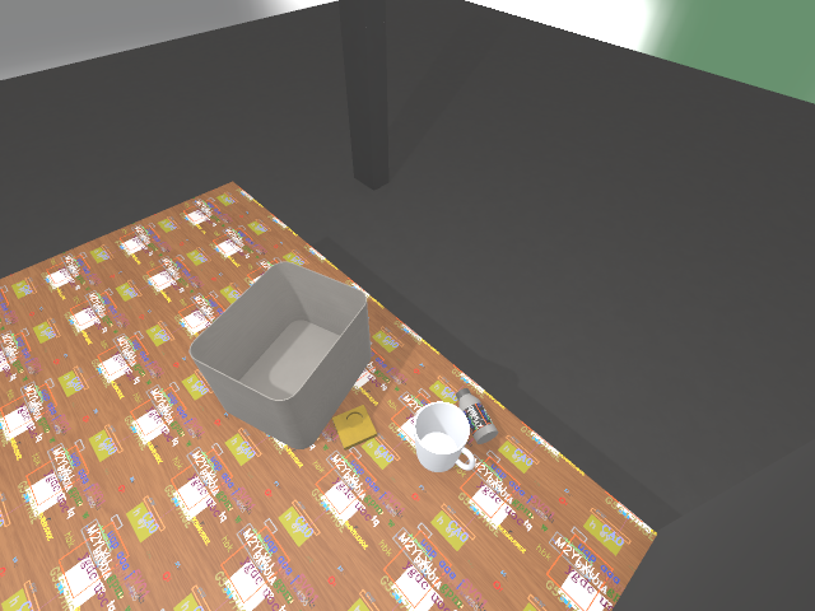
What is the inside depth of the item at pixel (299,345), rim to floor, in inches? 8
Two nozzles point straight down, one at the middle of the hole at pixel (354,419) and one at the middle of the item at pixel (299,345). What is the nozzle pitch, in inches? 6
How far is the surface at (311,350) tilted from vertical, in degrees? 90
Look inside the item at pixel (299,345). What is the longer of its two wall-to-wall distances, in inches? 11
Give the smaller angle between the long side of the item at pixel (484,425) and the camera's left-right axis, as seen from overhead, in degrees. 67
